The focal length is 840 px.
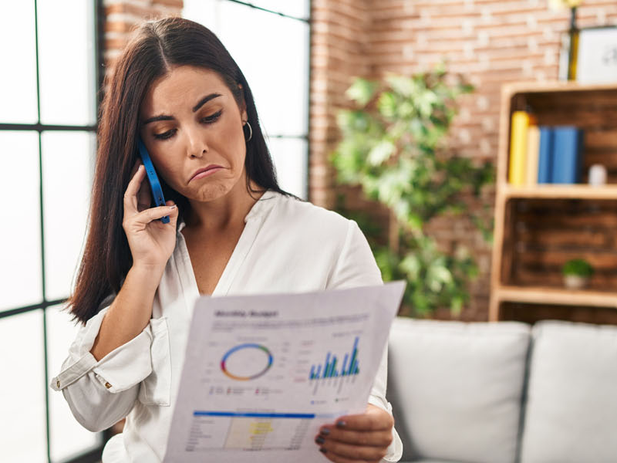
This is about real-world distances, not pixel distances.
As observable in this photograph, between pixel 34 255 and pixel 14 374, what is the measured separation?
0.38 meters

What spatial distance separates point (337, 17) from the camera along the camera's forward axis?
425cm

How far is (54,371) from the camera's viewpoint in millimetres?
2815

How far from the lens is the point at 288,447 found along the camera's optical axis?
1094mm

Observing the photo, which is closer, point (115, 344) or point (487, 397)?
point (115, 344)

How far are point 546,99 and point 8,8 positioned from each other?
8.70 feet

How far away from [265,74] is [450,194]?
3.60 ft

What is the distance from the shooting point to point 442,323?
2.84 metres

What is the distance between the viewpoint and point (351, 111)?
4154 mm

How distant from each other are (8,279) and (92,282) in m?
1.40

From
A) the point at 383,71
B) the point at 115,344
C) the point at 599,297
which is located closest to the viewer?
the point at 115,344

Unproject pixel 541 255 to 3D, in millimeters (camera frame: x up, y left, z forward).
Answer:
(-121, -1147, 4370)

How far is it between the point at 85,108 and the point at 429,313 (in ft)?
7.41

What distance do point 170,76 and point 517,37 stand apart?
3.39 metres

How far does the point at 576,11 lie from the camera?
410cm

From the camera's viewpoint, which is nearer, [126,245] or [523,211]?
[126,245]

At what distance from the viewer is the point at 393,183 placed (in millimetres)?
3923

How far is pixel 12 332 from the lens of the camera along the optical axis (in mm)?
2576

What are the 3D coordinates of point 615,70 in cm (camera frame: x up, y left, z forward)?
(74, -139, 404)

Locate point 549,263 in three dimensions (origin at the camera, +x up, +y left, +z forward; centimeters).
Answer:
(-16, -119, 437)

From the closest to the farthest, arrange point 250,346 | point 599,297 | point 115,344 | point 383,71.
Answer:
point 250,346 → point 115,344 → point 599,297 → point 383,71

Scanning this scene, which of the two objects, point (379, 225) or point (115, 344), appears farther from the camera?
point (379, 225)

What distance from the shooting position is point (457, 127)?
14.5 feet
